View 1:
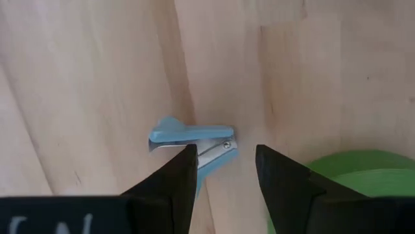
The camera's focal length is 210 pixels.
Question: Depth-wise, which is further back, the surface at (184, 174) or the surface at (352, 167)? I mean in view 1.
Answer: the surface at (352, 167)

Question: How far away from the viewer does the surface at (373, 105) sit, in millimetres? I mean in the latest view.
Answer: 127mm

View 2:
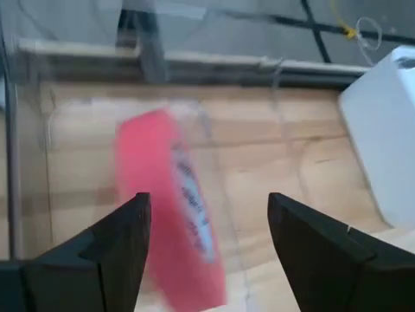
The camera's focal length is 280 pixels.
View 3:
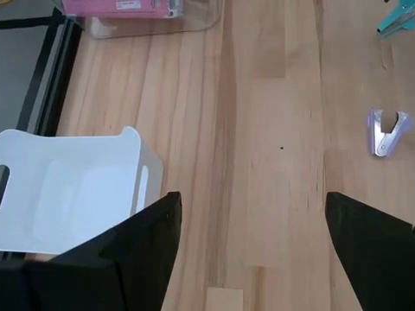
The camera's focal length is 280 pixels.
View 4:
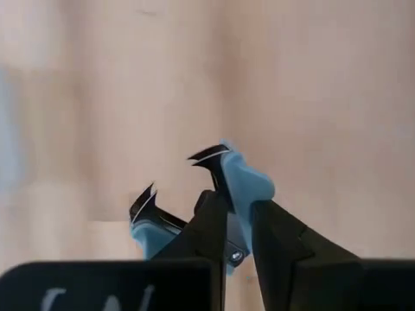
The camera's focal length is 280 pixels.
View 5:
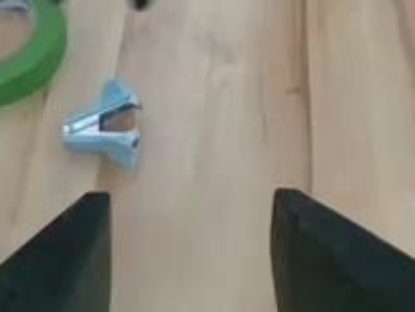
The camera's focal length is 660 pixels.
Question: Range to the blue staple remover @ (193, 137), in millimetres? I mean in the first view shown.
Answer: 130mm

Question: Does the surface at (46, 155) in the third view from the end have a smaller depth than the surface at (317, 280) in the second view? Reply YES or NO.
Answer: NO

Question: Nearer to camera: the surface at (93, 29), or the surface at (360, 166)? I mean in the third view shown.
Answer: the surface at (360, 166)

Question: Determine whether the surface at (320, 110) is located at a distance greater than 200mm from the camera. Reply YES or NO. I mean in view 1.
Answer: NO

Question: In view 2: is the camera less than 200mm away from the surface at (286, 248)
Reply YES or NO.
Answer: YES

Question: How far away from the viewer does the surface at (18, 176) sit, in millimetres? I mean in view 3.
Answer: 381mm

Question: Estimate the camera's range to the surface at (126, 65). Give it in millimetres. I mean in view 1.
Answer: 140mm

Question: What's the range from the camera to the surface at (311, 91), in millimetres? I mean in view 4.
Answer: 184mm

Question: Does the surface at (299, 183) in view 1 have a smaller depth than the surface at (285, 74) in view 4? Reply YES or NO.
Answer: YES

